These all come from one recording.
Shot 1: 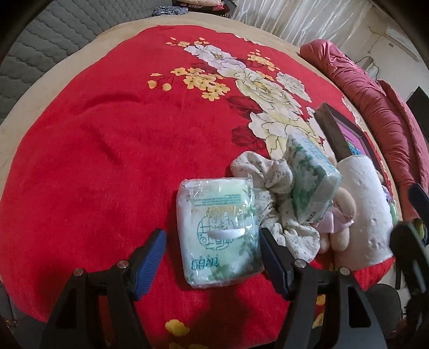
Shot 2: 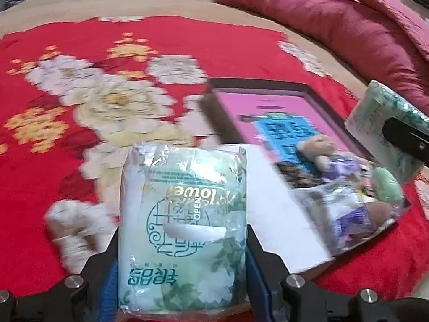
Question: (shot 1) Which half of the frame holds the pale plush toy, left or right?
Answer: Right.

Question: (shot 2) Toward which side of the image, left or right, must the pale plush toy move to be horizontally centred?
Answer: Right.

